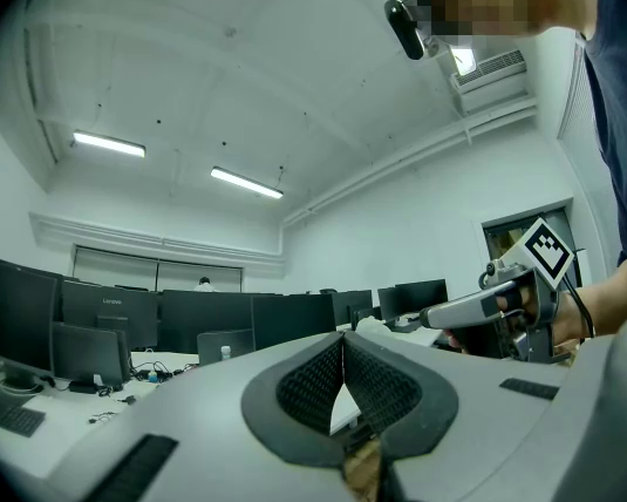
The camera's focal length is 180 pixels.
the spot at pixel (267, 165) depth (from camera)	10 feet
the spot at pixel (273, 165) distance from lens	10 feet
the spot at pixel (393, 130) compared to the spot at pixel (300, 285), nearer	the spot at pixel (393, 130)
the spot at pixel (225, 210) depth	12 feet
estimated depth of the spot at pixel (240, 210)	13 feet
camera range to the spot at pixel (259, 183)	9 feet
